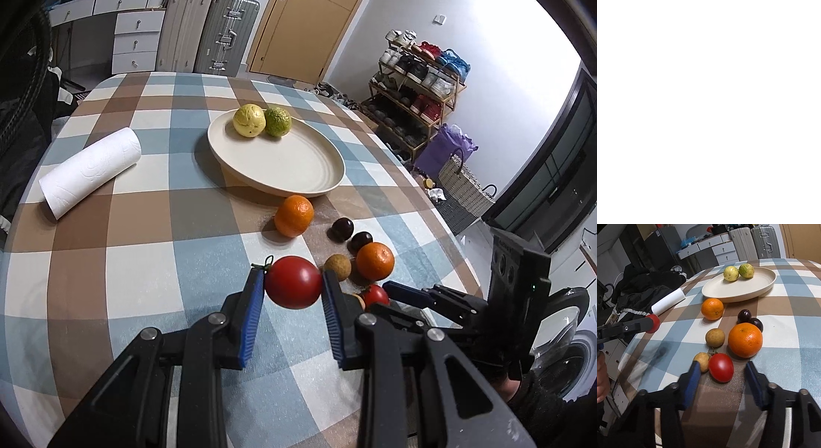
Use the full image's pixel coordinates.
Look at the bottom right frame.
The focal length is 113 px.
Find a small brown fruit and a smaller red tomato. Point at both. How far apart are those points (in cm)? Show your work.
Small brown fruit: pixel (701, 362), depth ≈ 13.3 cm
Smaller red tomato: pixel (721, 369), depth ≈ 11.6 cm
Difference in the image plane ≈ 2.4 cm
Depth difference = 13.3 - 11.6 = 1.7 cm
Total distance = √(difference in the image plane² + depth difference²) = √(2.4² + 1.7²) = 2.9 cm
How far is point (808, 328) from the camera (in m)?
0.132
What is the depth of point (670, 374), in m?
0.162
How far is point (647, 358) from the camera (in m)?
0.212
